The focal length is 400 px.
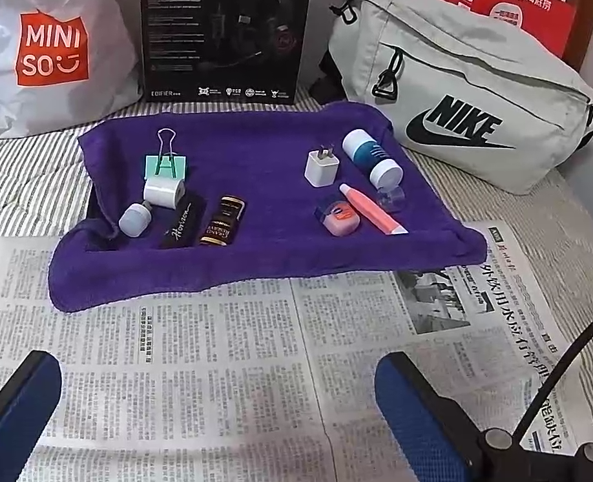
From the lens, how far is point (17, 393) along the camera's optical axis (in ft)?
0.237

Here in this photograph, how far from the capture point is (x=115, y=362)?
25.2cm

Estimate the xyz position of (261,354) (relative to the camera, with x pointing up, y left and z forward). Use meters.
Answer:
(-0.083, 0.024, 0.282)

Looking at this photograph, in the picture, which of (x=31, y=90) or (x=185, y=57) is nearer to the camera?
(x=31, y=90)

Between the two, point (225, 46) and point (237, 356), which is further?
point (225, 46)

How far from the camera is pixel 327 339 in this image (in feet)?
0.985

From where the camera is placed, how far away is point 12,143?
0.400 meters

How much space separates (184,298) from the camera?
30.2 centimetres

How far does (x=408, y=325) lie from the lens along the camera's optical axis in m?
0.323

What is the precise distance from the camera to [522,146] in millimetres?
448

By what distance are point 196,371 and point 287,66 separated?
0.410 m

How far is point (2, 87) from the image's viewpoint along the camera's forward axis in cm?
34.6

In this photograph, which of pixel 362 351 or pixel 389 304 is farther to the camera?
pixel 389 304

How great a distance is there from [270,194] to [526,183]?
0.365m

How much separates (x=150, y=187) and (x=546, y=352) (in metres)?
0.408

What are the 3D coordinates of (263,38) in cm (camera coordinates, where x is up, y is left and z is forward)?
(26.0, 3.2, 46.3)

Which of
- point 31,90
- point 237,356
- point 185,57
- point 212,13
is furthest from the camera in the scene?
point 185,57

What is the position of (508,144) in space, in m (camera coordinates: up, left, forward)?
(0.121, -0.280, 0.452)

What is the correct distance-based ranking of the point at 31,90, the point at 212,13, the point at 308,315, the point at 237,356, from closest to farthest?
the point at 237,356 < the point at 308,315 < the point at 31,90 < the point at 212,13

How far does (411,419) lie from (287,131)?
1.330 feet

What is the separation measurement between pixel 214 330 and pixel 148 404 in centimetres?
7.7

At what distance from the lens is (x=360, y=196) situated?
399 millimetres

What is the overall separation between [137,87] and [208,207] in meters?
0.247
